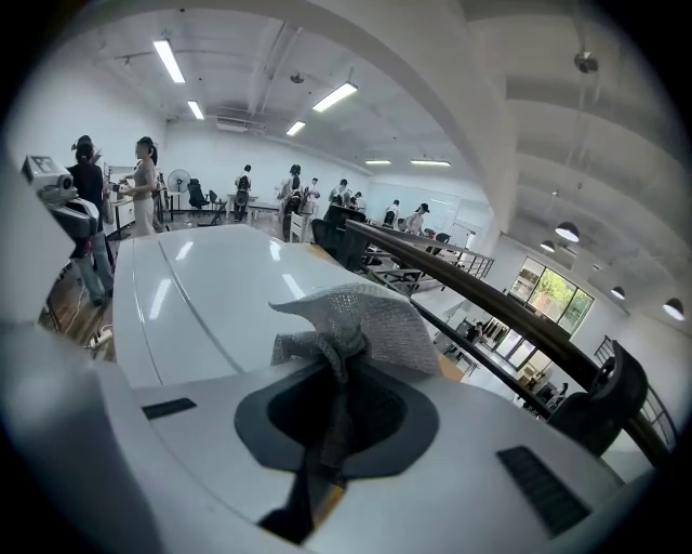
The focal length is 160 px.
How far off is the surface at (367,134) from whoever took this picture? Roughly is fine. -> 433 centimetres.
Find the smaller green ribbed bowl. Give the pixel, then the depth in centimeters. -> Smaller green ribbed bowl not visible.
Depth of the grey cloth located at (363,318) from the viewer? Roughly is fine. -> 9 centimetres.
